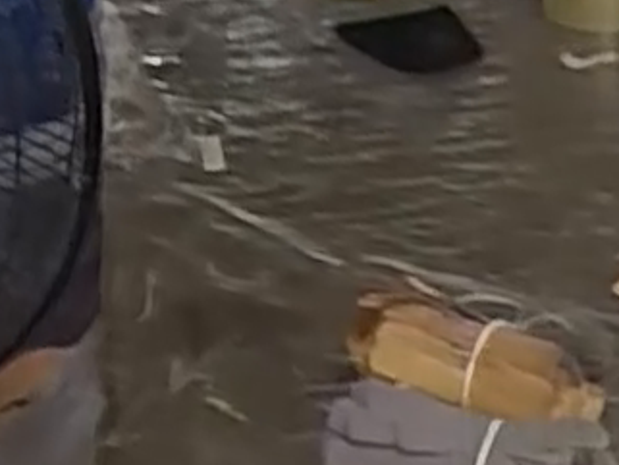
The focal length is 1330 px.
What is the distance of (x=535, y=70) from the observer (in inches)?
39.08

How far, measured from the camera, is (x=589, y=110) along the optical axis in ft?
3.068

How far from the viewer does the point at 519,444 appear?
55.4 centimetres

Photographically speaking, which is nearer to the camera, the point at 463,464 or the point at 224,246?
the point at 463,464

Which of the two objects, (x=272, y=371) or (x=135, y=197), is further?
(x=135, y=197)

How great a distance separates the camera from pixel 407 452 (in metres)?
0.566

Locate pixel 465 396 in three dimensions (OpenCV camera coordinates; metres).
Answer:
(0.071, 0.074, 0.605)

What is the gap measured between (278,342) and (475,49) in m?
0.416

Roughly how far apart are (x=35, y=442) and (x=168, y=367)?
27.7 cm

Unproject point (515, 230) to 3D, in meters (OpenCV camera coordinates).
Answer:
(0.124, -0.001, 0.799)

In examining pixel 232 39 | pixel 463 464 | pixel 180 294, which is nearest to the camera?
pixel 463 464

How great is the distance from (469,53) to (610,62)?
0.112 meters

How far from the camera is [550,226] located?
2.601 ft

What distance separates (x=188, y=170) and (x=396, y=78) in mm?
205

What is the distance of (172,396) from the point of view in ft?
2.214

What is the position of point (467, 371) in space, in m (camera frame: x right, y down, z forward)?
(0.072, 0.063, 0.604)

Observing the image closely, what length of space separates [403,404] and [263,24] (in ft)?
2.099

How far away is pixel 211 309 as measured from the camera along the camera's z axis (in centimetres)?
74.8

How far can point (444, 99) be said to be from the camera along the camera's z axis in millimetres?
965

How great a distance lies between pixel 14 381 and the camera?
1.396 metres

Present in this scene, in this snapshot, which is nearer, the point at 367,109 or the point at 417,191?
the point at 417,191

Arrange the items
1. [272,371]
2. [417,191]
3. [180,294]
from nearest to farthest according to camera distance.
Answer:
[272,371]
[180,294]
[417,191]

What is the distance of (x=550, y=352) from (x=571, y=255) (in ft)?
0.604
